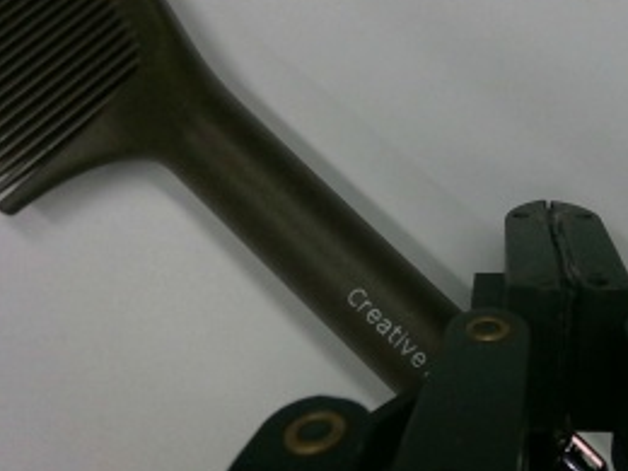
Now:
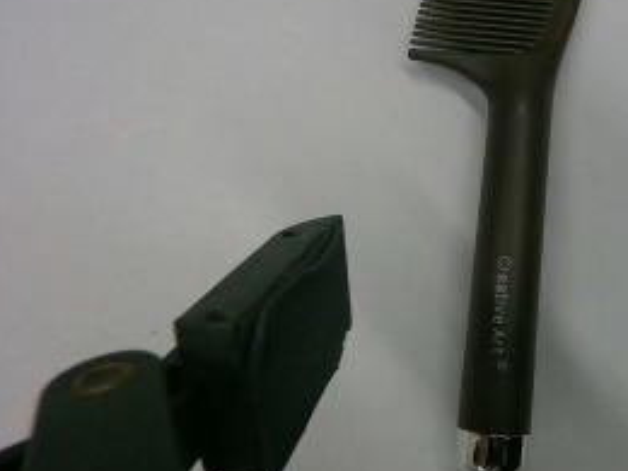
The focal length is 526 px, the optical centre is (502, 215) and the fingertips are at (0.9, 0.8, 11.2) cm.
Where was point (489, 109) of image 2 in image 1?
[167, 167]
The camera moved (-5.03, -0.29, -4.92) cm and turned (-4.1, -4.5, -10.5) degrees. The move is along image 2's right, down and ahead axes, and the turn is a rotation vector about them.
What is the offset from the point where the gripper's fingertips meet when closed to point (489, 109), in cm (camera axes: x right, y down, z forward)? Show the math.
Same point in image 1: (167, 167)
Lens distortion: small
Without the rotation = (167, 167) rotated by (4.1, 4.5, 10.5) degrees = (235, 77)
Shift in x = 235 - 489 = -254 px
Pixels from centre = 235 - 502 = -267 px
Depth = (focal length * move right - pixels from centre * move ahead) / shift = (526 * (-5.03) - (-267) * (-4.92)) / (-254) = (-2645.78 - 1313.64) / (-254) = -3959.42 / (-254) = 15.6 cm
Right of the camera = (x - centre x) * depth / focal length = (489 - 502) * 15.6 / 526 = -0.4 cm
Down from the camera = (y - centre y) * depth / focal length = (109 - 215) * 15.6 / 526 = -3.1 cm
From the fingertips = (right, down, depth) - fingertips = (-0.4, -3.1, 15.6) - (0.9, 0.8, 11.2) = (-1.3, -3.9, 4.4) cm
Between the fingers? no
